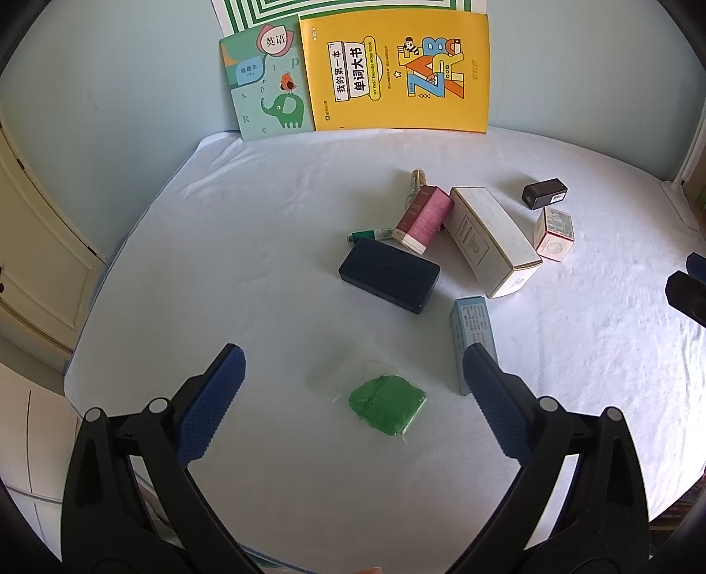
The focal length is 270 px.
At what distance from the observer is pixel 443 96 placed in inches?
15.31

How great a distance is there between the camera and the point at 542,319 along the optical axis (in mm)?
228

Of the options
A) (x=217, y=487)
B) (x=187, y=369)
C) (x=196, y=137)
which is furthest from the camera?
(x=196, y=137)

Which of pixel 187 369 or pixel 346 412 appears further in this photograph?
pixel 187 369

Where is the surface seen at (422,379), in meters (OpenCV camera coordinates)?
(0.058, 0.090, 0.222)

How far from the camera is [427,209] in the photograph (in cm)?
25.9

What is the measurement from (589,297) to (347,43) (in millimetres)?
530

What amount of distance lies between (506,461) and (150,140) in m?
1.034

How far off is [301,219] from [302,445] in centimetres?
26.7

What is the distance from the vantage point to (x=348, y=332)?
10.07 inches

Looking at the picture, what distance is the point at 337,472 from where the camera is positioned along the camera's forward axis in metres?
0.186

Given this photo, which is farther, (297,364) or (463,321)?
(297,364)

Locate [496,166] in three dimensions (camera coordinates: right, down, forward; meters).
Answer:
(0.223, -0.175, 0.363)

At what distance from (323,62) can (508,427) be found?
1.787 feet

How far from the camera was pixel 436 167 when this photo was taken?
374 mm

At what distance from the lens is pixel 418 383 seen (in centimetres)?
22.0

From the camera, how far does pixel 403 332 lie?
0.815 ft

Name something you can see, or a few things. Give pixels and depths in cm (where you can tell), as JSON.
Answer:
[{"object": "green marker", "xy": [368, 234], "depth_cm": 30.4}, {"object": "navy case", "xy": [388, 273], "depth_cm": 26.2}, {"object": "pale blue carton", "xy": [472, 340]}, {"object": "small tube", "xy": [417, 180]}, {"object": "small red-edged white box", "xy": [553, 233], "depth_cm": 23.3}, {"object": "table", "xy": [221, 247], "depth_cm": 34.6}]
